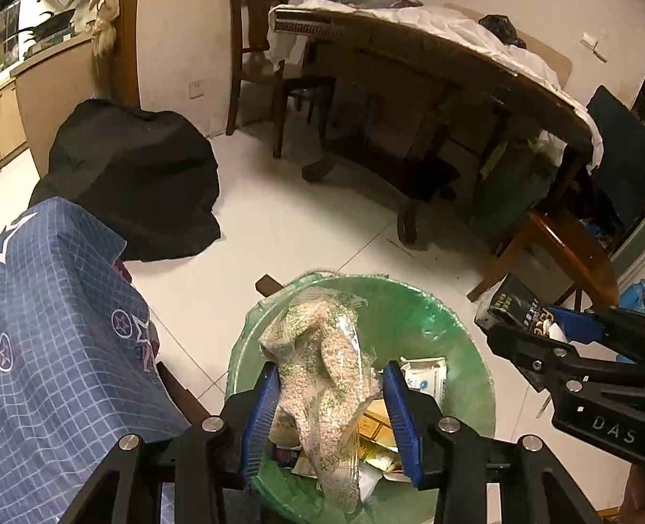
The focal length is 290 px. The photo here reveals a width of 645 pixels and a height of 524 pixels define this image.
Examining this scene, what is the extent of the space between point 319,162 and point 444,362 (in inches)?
40.98

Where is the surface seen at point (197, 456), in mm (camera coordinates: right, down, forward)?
(-32, 47, 55)

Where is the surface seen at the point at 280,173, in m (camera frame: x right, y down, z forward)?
(-0.188, -0.395, 1.245)

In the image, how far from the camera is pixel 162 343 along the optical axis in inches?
26.69

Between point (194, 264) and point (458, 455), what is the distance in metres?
0.923

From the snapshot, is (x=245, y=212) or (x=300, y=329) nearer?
(x=300, y=329)

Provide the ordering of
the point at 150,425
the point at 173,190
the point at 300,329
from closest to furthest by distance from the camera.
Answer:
the point at 300,329
the point at 150,425
the point at 173,190

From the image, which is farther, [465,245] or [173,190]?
[465,245]

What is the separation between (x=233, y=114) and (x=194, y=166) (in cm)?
54.1

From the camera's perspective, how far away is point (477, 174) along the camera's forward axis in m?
1.324

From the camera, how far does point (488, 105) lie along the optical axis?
3.916 ft

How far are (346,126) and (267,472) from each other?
1603mm

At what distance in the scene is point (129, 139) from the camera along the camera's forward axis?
809 mm

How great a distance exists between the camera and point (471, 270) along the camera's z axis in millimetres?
1030

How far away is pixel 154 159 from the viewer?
851 millimetres

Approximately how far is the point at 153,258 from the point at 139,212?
159 millimetres

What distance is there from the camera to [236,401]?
83 millimetres

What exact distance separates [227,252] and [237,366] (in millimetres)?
752

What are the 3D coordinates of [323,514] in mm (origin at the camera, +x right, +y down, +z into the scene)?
(-1, 178, 149)

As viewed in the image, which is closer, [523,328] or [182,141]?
[523,328]

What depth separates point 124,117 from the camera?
2.927ft

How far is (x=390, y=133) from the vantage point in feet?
3.317

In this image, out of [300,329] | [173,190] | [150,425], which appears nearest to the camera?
[300,329]
